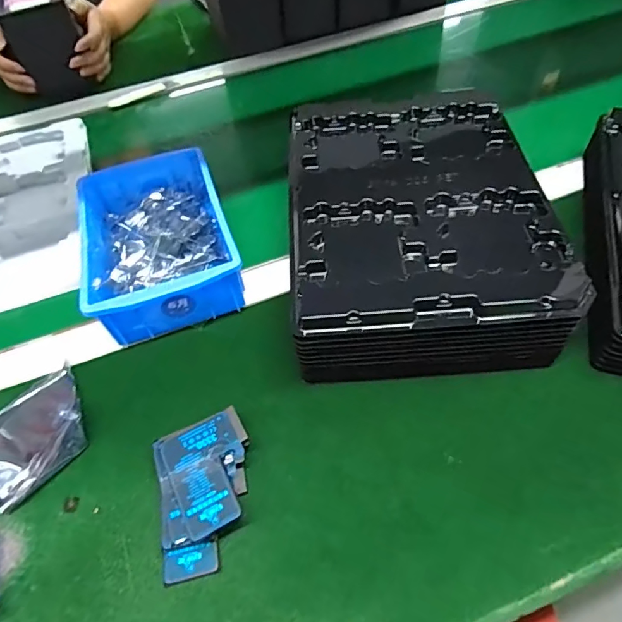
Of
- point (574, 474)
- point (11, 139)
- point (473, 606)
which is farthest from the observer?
point (11, 139)

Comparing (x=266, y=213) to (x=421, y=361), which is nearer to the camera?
(x=421, y=361)

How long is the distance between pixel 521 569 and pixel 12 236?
580 mm

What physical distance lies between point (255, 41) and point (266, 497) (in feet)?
2.332

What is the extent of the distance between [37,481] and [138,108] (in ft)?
1.869

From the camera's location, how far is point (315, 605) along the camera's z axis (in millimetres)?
285

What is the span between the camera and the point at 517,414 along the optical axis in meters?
0.350

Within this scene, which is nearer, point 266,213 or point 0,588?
point 0,588

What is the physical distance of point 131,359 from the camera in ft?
1.338

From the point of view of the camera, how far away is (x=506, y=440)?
13.34 inches

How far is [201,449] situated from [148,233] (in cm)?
23.6

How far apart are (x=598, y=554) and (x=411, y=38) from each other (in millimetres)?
790

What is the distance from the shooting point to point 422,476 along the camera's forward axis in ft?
1.077

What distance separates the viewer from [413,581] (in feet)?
0.944

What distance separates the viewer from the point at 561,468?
326 millimetres

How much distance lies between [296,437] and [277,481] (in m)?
0.037

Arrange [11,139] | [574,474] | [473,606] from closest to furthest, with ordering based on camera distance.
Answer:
[473,606], [574,474], [11,139]

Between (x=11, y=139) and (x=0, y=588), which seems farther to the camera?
(x=11, y=139)

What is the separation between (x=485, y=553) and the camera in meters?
0.295

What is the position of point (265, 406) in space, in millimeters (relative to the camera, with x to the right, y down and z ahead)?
(-37, 77, 375)

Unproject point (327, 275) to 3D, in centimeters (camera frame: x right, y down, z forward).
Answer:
(1.3, -2.8, 36.5)

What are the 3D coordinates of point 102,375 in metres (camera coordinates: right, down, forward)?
(-0.181, 0.056, 0.401)

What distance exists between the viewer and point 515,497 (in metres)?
0.316
